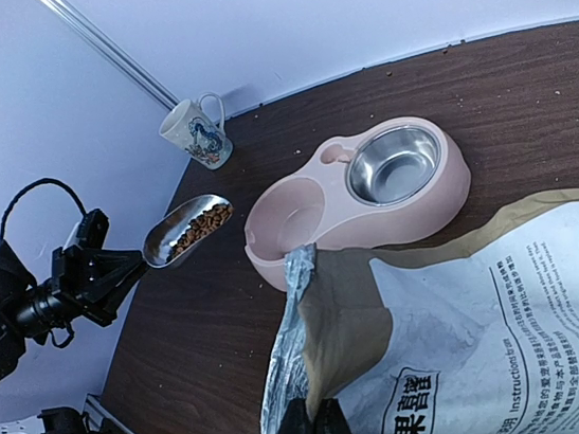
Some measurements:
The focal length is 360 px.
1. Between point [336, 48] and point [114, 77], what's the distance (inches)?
21.2 in
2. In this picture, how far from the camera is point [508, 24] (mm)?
452 mm
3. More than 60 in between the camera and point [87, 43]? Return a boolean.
False
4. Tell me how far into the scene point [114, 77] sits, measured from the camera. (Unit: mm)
770 mm
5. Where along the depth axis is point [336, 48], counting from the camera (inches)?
24.6 in
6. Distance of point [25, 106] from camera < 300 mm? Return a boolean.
False
